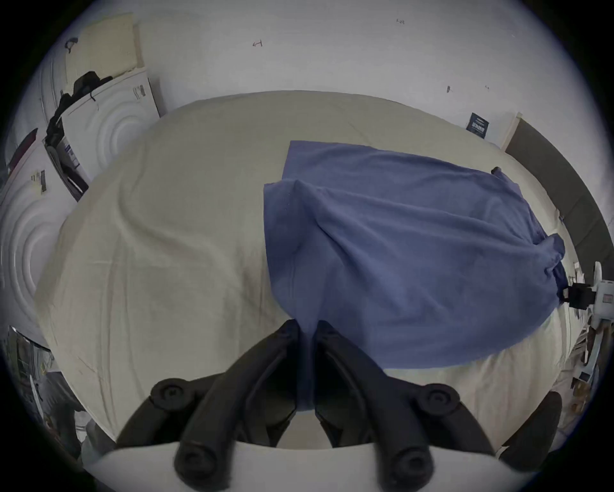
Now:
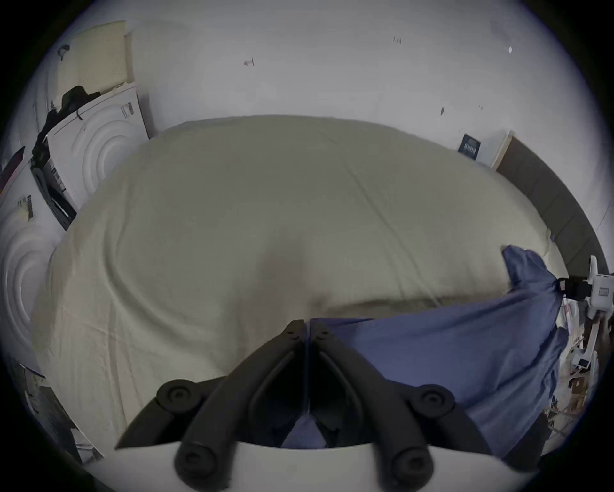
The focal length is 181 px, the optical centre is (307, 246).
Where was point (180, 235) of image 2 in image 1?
[193, 172]
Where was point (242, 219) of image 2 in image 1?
[251, 157]
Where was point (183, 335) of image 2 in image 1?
[185, 246]
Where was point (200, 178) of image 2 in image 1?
[214, 135]
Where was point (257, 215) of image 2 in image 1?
[265, 153]
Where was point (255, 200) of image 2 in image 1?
[264, 144]
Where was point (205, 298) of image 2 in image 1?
[212, 213]
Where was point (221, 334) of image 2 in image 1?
[222, 241]
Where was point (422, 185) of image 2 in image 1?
[425, 144]
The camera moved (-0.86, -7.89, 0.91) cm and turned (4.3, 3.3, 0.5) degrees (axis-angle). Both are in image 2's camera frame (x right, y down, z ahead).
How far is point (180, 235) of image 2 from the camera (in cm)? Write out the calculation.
Same point in image 1: (193, 172)
Lens distortion: too large to triangulate
Estimated depth ~ 21.8 cm
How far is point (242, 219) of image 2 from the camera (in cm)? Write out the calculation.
Same point in image 1: (251, 157)
Lens distortion: too large to triangulate
Estimated depth ~ 24.3 cm
